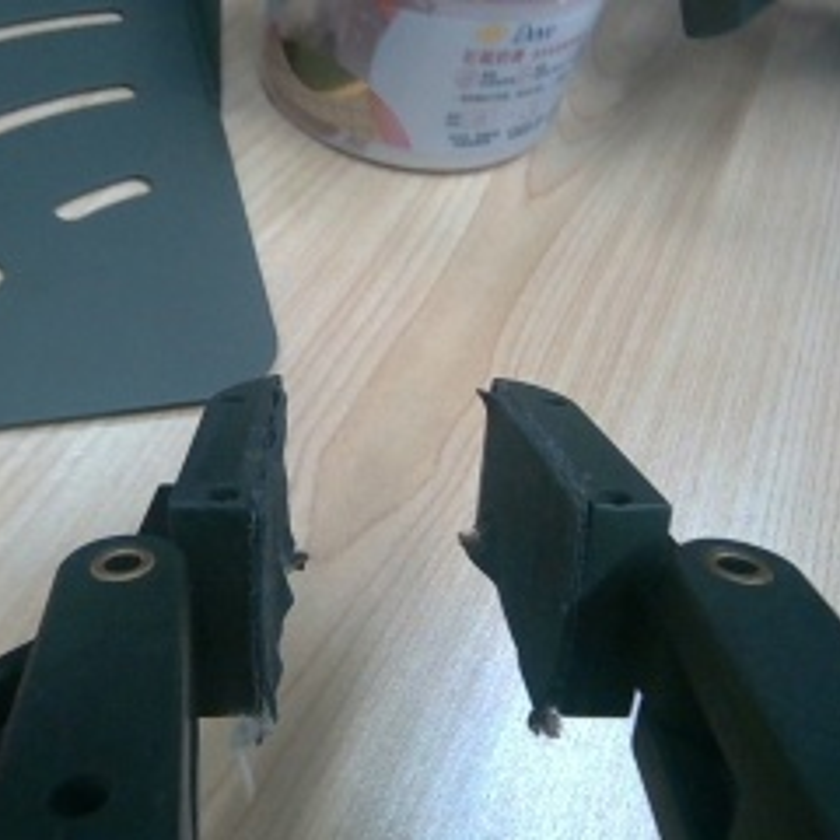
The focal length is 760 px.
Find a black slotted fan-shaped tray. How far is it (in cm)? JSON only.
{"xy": [120, 323], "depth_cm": 17.1}
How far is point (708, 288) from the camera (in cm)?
20.2
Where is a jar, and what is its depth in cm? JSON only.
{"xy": [421, 82], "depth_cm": 18.9}
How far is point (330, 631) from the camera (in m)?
0.138
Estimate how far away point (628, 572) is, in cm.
7.5
